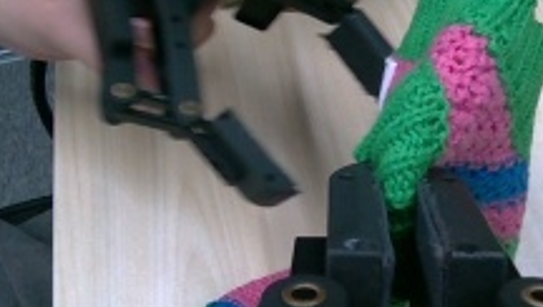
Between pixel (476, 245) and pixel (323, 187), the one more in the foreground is pixel (476, 245).
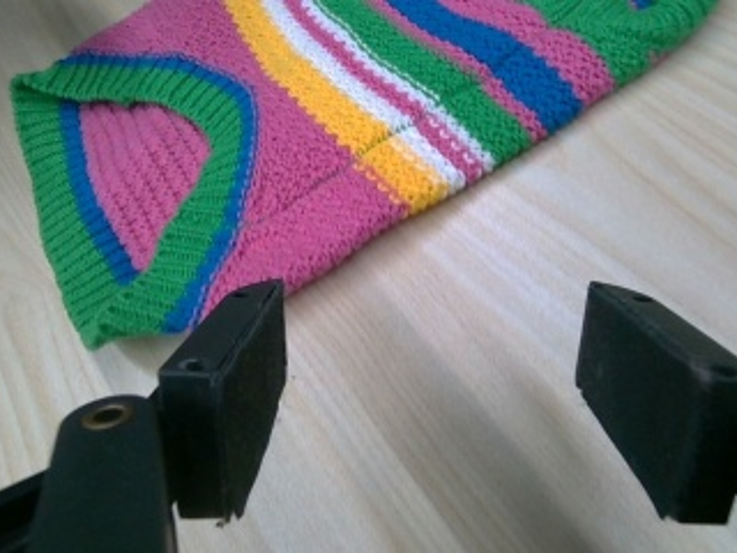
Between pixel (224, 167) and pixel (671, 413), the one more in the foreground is pixel (671, 413).
